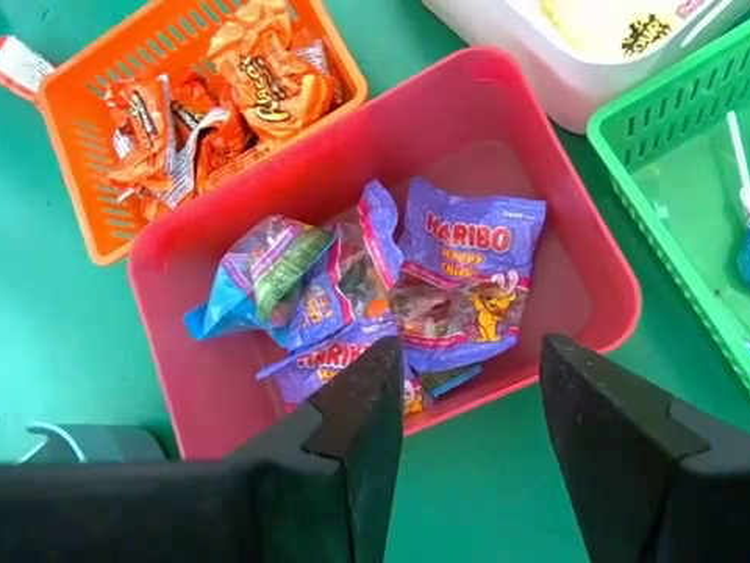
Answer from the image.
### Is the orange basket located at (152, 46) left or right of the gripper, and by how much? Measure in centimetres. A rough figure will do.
15 to the left

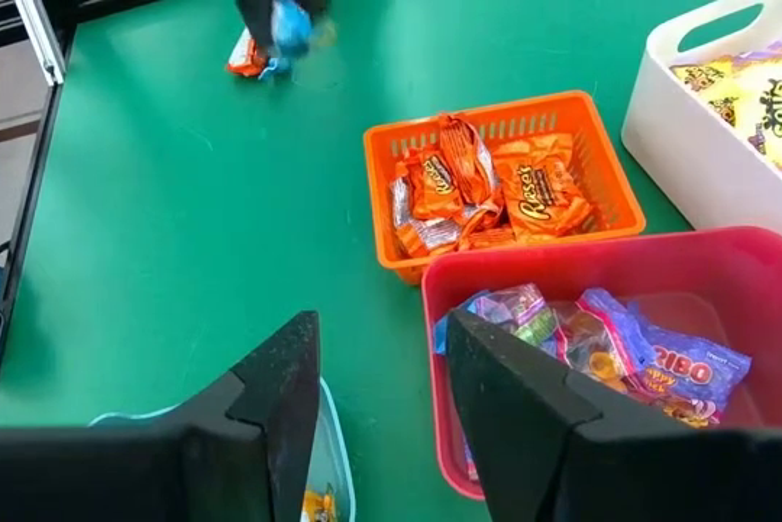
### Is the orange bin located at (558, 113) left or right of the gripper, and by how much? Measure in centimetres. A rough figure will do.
14 to the right

